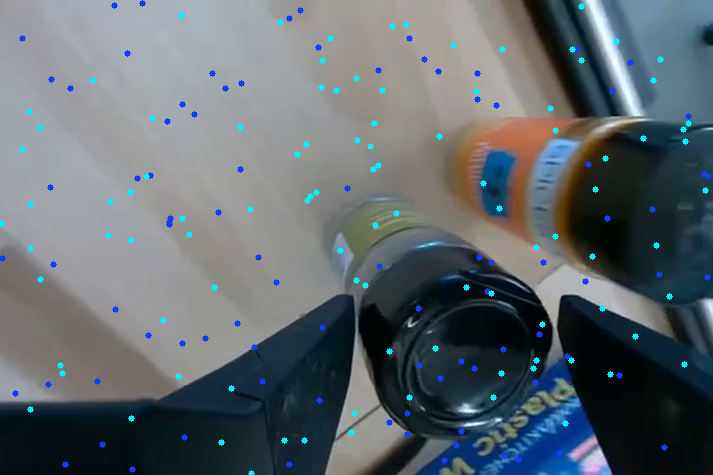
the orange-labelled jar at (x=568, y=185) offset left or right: 31 millimetres right.
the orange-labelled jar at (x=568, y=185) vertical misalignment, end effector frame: 28 millimetres up.
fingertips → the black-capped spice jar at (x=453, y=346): 17 millimetres.
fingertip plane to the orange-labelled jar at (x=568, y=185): 21 millimetres.
